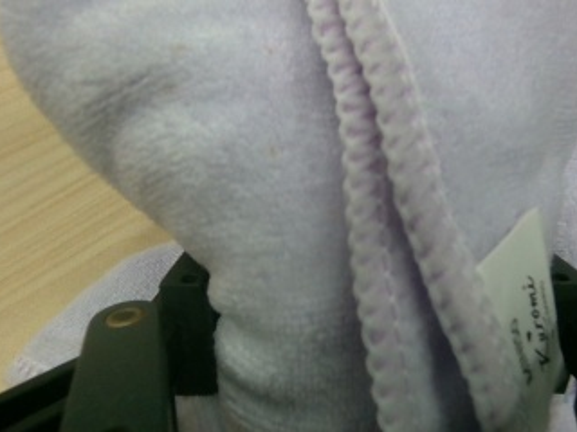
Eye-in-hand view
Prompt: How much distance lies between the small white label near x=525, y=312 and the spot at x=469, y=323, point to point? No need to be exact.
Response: 0.02 metres

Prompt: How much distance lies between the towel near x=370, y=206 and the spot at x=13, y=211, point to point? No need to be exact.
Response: 0.14 metres

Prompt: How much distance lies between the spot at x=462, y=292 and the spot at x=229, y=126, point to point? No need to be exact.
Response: 0.05 metres

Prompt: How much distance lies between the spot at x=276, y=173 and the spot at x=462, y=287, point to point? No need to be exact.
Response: 0.04 metres

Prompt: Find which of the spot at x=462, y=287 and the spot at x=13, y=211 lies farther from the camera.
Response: the spot at x=13, y=211

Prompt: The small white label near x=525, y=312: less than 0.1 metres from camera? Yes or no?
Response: yes

